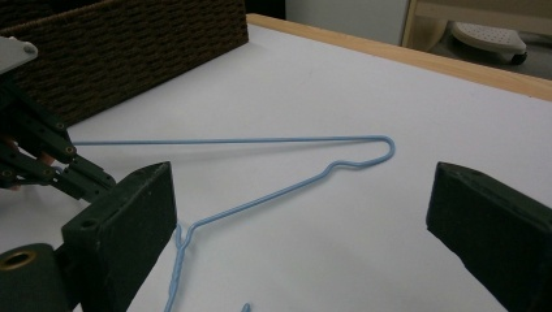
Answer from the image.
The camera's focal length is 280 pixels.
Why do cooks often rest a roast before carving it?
Resting helps the meat hold on to more of its juices when it is cut.
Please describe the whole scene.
A blue hanger lies on a white tabletop with a light wooden edge, and a dark brown woven basket sits at the upper left. Dark gripper jaws reach in from the left and right, and another dark mechanical gripper is near the hanger on the left.
Distance of the point at pixel (363,91) from the lens?
364 millimeters
How far from the camera would you say the spot at pixel (386,169) is?
266 millimeters
Please report the distance between the lens and the spot at pixel (31,186).
295 millimeters
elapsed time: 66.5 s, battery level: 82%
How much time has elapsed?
The elapsed time is 66.5 s.
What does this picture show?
It shows a blue wire clothes hanger lying on a white surface, with dark gripper fingers in the foreground.
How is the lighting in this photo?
Fairly dim and soft
